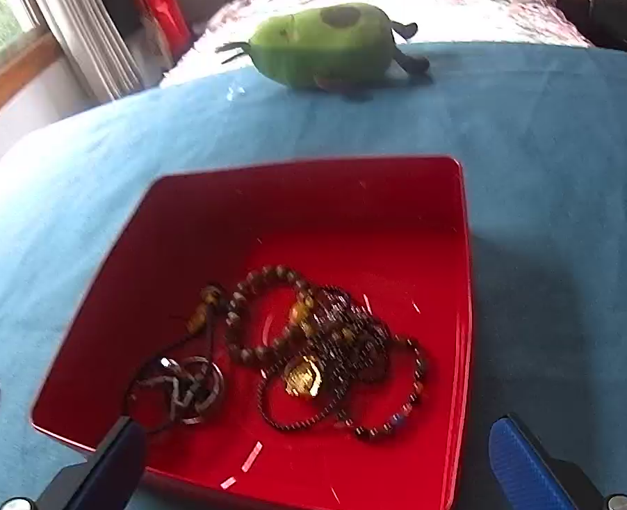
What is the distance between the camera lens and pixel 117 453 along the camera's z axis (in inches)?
3.37

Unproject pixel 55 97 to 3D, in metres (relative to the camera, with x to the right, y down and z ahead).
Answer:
(-1.162, -0.746, 1.592)

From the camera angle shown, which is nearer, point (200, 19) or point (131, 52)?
point (131, 52)

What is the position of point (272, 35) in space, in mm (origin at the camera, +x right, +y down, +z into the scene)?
(-51, -273, 479)

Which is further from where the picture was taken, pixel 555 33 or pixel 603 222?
pixel 555 33

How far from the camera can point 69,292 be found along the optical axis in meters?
0.38

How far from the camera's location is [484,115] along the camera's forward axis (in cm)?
41.2

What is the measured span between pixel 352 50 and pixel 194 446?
435mm

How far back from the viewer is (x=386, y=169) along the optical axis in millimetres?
295

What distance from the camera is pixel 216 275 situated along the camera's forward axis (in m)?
0.34

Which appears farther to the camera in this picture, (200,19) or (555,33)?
(200,19)

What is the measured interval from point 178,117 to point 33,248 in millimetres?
273

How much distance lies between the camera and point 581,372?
0.22 meters

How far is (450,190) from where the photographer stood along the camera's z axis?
290mm

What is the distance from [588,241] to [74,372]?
15.30 inches

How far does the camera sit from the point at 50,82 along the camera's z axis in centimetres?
155.2

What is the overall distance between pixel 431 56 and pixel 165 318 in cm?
47.5

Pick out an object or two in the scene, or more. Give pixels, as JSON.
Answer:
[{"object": "dark cord", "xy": [186, 383]}]
